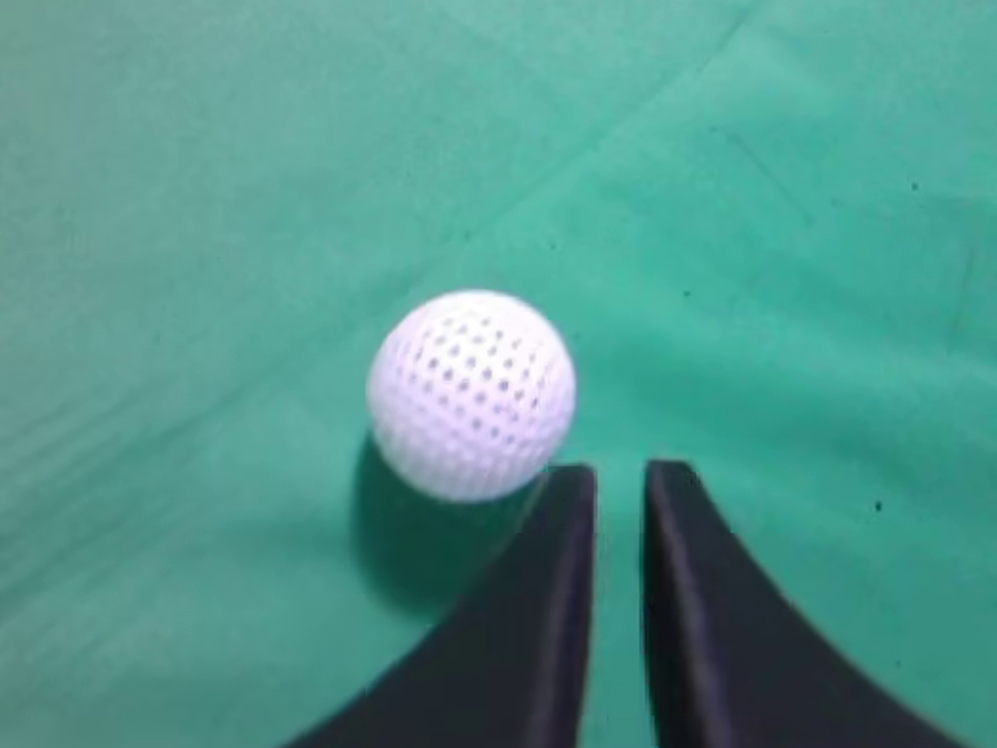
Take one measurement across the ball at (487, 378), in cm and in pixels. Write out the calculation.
Physical size ≈ 3.9 cm
Edges: (395, 472), (547, 319)
Size in pixels = sqrt((547 - 395)^2 + (472 - 319)^2) = 216 px
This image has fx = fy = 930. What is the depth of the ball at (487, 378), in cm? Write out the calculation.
Distance = focal length * physical size / size in pixels = 930 * 3.9 / 216 = 16.8 cm
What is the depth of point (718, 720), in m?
0.067
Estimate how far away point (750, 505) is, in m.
0.205
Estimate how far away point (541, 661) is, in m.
0.074
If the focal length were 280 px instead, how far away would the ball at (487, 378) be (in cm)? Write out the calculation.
Distance = focal length * physical size / size in pixels = 280 * 3.9 / 216 = 5.1 cm
